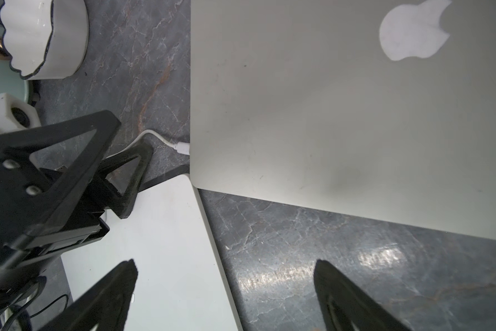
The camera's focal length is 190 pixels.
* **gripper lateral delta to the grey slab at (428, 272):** 5.2 inches right
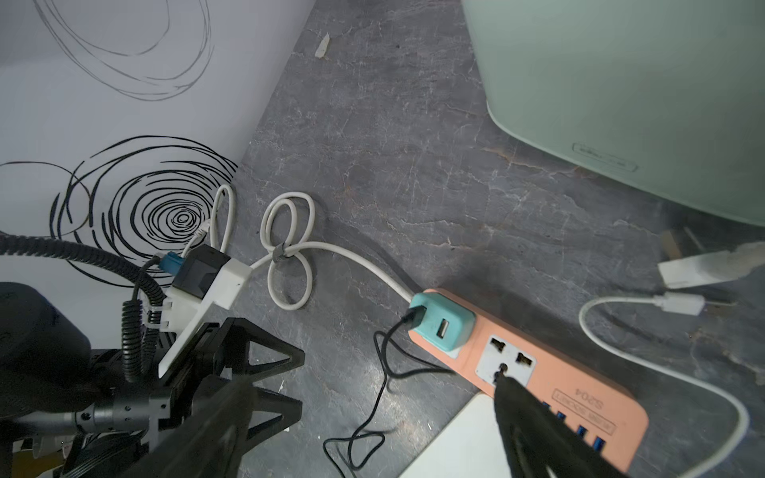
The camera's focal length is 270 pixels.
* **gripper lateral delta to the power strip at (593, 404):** 5.5 inches right
